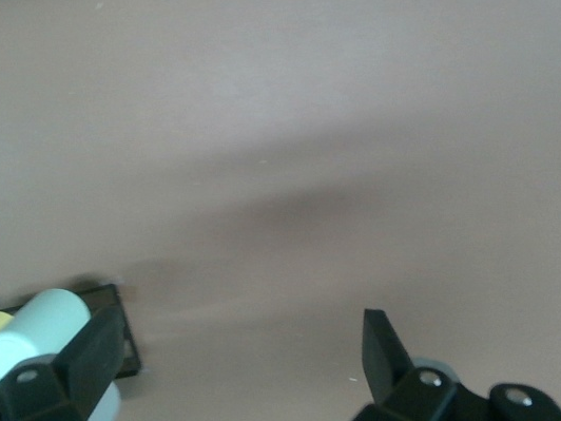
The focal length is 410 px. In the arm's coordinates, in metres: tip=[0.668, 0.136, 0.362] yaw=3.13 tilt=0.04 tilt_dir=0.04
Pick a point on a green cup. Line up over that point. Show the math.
Green cup: pixel (39, 331)
Going straight down, the gripper lands at: (272, 182)
Error right in the image ≈ -0.234 m
Error up in the image ≈ -0.129 m
Image right, in the arm's axes = (cos(yaw), sin(yaw)) = (cos(3.13), sin(3.13)) = (-1.000, 0.012)
Image up, in the arm's axes = (-sin(yaw), cos(yaw)) = (-0.012, -1.000)
Move = error right × image right + error up × image up = -0.234 × (-1.000, 0.012) + (-0.129) × (-0.012, -1.000) = (0.236, 0.126) m
Target = tip + move = (0.668, 0.136) + (0.236, 0.126) = (0.904, 0.262) m
Length of the move = √(0.236² + 0.126²) = 0.268 m
Lined up before the move (within 0.02 m)? 0.268 ≥ 0.02, so no
